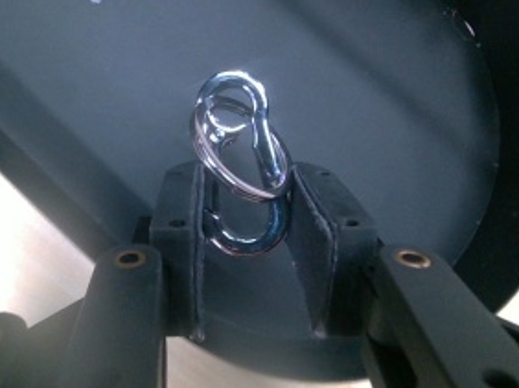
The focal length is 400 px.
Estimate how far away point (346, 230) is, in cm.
7.4
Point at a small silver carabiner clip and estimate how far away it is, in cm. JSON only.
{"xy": [216, 135], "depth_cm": 12.2}
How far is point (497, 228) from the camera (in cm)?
14.1
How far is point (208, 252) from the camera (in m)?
0.140
